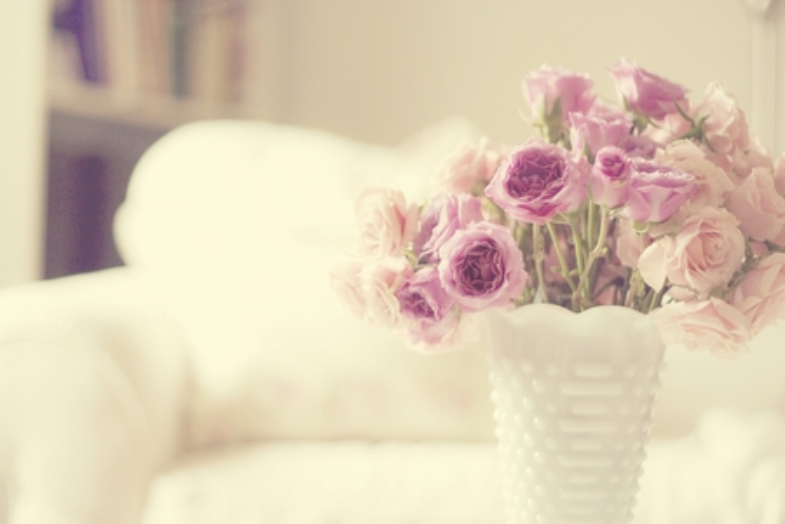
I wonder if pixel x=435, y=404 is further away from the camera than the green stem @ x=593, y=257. yes
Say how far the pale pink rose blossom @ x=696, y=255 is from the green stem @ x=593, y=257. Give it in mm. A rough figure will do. 63mm
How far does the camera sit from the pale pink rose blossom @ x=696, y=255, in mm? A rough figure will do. 662mm
